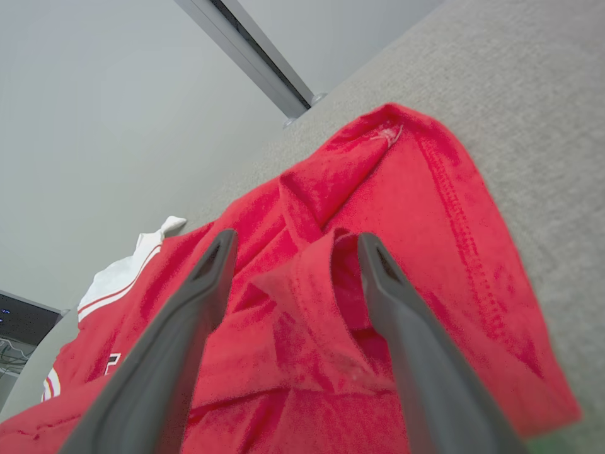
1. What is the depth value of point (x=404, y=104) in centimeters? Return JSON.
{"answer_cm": 18.4}
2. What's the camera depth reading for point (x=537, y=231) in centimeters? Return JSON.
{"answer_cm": 10.1}
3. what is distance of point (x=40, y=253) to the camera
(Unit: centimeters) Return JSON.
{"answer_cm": 74.6}
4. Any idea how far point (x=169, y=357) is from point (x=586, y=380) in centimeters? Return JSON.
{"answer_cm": 10.2}
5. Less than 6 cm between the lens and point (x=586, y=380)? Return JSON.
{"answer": false}
